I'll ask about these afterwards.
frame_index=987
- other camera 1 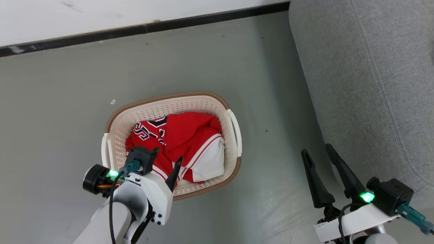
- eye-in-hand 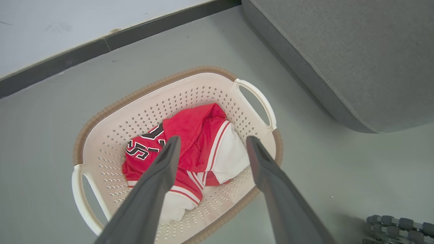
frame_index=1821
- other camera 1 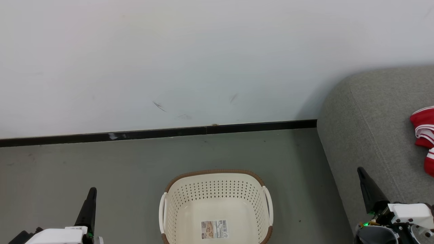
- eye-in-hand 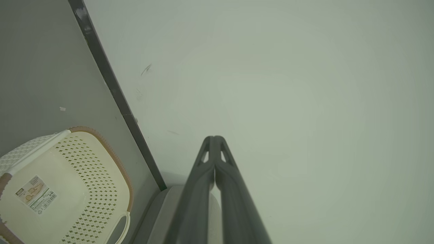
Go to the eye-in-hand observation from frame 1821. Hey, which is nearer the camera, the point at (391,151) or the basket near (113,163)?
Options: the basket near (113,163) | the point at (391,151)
the basket near (113,163)
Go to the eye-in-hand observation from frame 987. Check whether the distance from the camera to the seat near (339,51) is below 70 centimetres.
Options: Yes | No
Yes
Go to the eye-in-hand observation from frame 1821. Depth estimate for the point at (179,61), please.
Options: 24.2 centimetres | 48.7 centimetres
48.7 centimetres
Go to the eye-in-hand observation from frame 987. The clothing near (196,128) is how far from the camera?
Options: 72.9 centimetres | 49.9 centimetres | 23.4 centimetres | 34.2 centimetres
34.2 centimetres
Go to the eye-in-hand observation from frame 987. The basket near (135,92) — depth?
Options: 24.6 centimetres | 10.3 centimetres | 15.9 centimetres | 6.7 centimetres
24.6 centimetres
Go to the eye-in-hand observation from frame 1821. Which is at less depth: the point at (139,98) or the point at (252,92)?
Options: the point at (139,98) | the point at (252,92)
the point at (252,92)
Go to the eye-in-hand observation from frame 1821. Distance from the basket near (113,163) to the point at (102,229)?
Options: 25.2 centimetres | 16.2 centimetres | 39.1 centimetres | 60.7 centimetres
16.2 centimetres
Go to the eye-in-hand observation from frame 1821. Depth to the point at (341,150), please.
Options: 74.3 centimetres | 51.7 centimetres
51.7 centimetres
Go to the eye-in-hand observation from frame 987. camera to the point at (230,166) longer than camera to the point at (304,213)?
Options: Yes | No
Yes
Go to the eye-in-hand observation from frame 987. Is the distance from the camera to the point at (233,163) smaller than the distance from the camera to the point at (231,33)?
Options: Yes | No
Yes
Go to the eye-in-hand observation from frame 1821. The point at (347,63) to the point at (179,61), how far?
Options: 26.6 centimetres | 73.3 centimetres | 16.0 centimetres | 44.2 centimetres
44.2 centimetres
